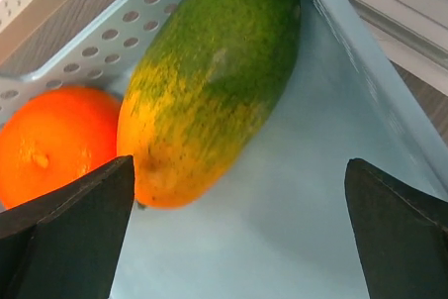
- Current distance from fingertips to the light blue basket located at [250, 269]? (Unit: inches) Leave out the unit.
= 3.0
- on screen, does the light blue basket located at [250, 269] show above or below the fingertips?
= below
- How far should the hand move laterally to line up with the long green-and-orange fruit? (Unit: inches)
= left: 0.4
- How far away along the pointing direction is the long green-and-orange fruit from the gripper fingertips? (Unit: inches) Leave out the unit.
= 0.9
